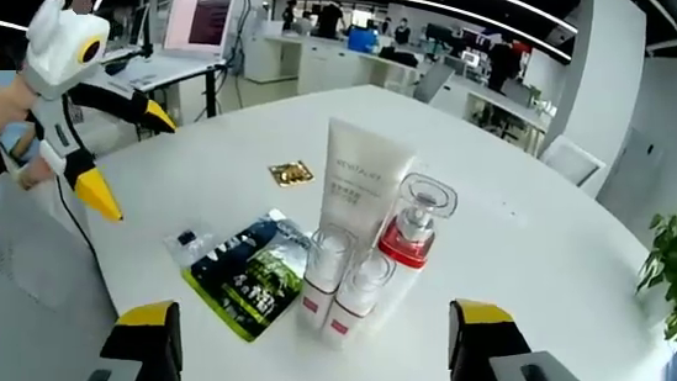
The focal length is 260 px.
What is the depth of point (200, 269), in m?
0.270
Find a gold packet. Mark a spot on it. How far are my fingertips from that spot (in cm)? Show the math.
Where the fingertips would meet: pixel (336, 296), depth ≈ 12.8 cm
Gold packet: pixel (289, 175), depth ≈ 44.9 cm
Ahead = object depth − fingertip depth = 44.9 − 12.8 = 32.1 cm
Right of the fingertips ≈ -5.6 cm
Down from the fingertips ≈ -8.0 cm
Straight-line distance = √(ahead² + right² + down²) = √(32.1² + (-5.6)² + (-8.0)²) = 33.6 cm
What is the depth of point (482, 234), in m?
0.375
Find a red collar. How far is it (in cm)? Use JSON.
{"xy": [407, 241], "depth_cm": 16.3}
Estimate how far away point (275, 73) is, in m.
3.453
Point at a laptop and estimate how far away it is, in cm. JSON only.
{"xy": [199, 22], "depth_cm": 59.9}
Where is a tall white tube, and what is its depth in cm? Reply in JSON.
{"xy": [356, 185], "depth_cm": 17.6}
